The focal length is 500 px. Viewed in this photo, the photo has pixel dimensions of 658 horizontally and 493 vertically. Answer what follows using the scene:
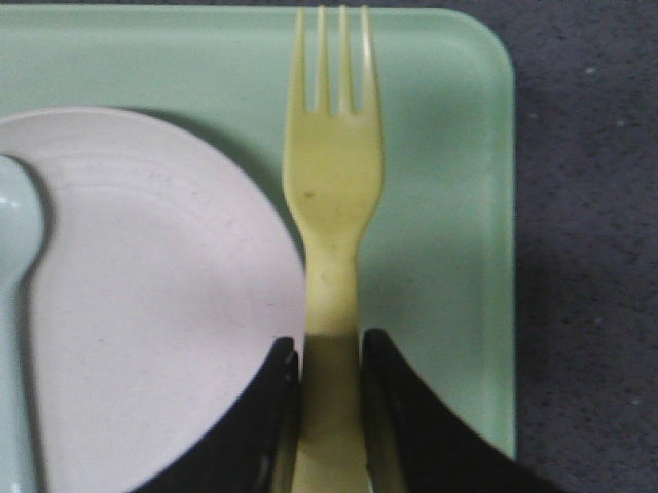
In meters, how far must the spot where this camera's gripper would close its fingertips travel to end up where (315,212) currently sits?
0.04

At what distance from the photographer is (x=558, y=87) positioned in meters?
0.23

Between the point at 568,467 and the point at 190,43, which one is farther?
the point at 190,43

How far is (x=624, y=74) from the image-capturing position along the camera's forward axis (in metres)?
0.23

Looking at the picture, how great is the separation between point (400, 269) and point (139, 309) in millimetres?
113

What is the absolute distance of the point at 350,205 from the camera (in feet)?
0.40

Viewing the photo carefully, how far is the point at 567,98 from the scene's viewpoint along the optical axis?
9.09 inches

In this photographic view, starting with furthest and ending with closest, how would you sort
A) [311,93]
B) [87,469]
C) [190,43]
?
1. [190,43]
2. [87,469]
3. [311,93]

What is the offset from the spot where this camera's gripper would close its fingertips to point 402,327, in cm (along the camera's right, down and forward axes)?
(3.0, 0.7, 9.9)

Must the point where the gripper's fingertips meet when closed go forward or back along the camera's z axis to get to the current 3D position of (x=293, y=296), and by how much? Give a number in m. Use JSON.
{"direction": "forward", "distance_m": 0.090}

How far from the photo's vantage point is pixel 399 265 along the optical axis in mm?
219

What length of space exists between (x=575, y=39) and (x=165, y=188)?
19.8 centimetres

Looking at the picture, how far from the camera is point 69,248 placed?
0.722ft

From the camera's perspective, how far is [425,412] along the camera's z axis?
80mm

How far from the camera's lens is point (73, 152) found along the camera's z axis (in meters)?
0.23

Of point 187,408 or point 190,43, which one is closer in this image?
point 187,408

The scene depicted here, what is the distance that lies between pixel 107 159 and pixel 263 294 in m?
0.09

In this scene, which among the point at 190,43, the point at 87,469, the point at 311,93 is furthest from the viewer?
the point at 190,43

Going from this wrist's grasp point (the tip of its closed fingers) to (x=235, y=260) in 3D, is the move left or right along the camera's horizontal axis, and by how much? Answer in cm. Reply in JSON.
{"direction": "left", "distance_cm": 4.2}

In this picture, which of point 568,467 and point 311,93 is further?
point 568,467

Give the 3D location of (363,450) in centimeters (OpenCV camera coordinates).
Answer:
(0.8, 4.4, 10.4)

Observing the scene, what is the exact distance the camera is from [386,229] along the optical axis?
0.726 ft

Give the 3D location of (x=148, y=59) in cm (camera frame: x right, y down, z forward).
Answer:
(-8.1, -8.0, 23.2)

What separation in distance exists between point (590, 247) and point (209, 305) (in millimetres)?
167

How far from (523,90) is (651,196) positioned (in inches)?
2.85

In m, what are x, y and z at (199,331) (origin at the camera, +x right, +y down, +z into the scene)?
(-0.053, 0.041, 0.215)
